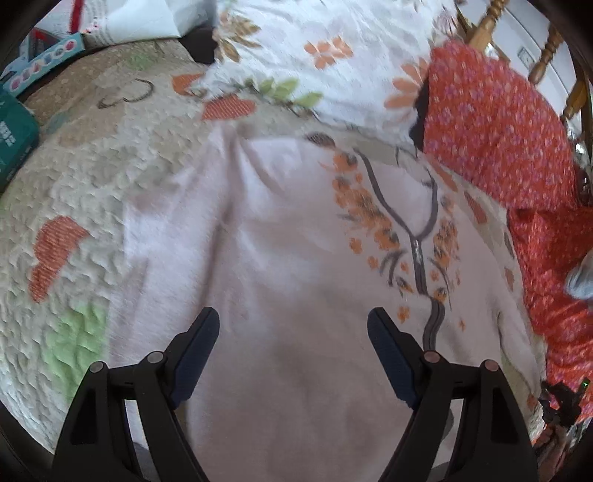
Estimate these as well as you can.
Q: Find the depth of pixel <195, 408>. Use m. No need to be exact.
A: 0.12 m
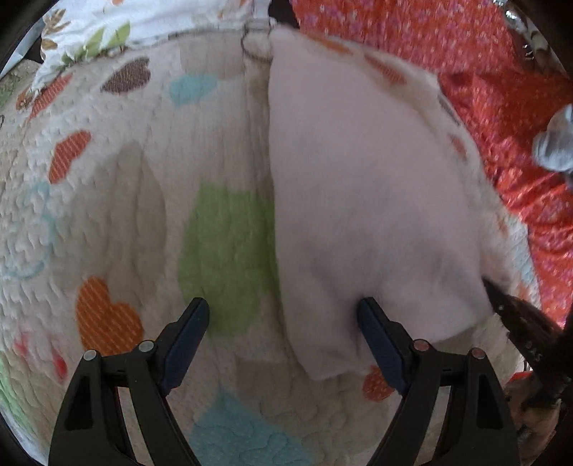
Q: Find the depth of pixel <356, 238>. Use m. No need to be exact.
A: 0.11 m
